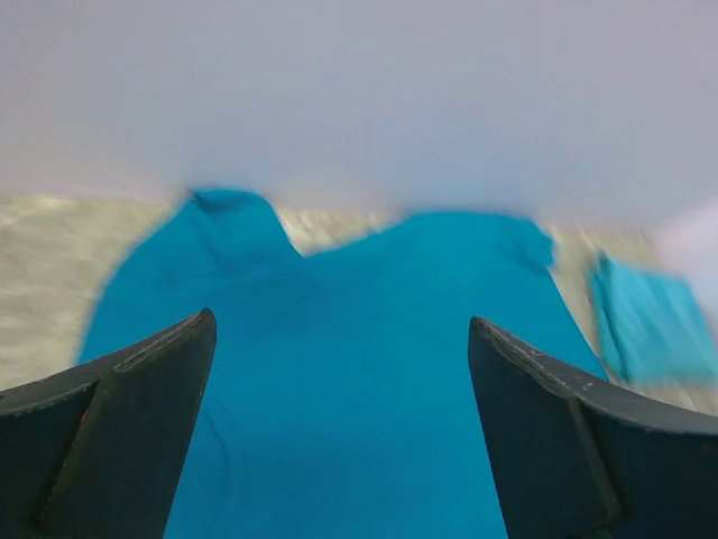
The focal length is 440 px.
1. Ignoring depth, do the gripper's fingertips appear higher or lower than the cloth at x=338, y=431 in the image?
Higher
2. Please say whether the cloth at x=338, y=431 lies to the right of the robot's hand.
No
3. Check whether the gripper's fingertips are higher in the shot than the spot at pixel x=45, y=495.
Yes
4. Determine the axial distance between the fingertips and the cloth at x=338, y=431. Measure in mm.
77 millimeters
